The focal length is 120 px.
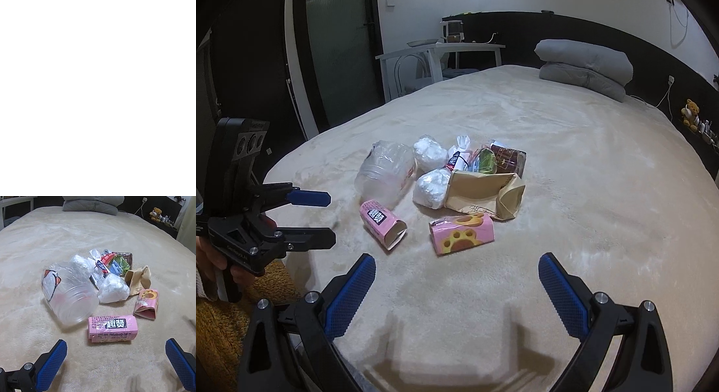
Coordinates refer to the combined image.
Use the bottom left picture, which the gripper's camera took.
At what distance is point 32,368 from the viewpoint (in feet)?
0.209

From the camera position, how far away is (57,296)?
0.482 ft

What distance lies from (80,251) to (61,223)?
411 mm

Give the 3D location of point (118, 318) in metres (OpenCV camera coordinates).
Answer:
(0.027, 0.032, 0.159)

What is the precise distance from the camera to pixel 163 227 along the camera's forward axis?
5.291 feet

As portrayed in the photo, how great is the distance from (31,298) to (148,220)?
2.092 m

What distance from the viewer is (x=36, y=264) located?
272 millimetres

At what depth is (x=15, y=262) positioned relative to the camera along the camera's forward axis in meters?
0.274

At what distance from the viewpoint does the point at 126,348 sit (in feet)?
0.536

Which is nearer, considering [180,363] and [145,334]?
[180,363]

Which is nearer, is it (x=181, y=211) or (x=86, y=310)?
(x=86, y=310)

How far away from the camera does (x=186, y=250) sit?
707 mm

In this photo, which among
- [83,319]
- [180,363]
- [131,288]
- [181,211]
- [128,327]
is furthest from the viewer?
[181,211]

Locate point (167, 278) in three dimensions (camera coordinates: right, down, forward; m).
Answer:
(0.202, -0.050, 0.322)

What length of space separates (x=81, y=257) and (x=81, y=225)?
47.4 centimetres

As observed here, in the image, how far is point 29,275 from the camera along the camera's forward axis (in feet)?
0.787

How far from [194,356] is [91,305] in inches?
9.01
